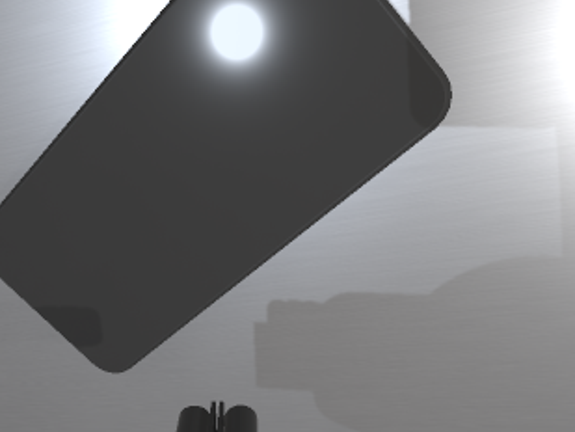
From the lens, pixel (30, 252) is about 16 cm away.
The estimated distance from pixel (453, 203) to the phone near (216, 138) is 7 cm.
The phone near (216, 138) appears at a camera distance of 14 cm.
